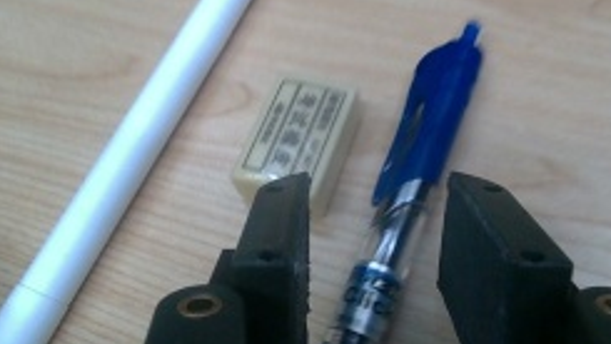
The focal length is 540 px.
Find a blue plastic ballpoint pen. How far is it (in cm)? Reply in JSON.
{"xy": [447, 68], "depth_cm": 13.9}
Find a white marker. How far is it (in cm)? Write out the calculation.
Location: (31, 312)
Opposite edges: (98, 159), (139, 184)
Apparent span = sqrt((139 - 98)^2 + (184 - 159)^2) = 48 px
Real span: about 1.2 cm
Distance = focal length * real span / apparent span = 540 * 1.2 / 48 = 13.5 cm
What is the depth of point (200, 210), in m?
0.141
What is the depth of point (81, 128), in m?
0.159
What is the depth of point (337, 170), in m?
0.136
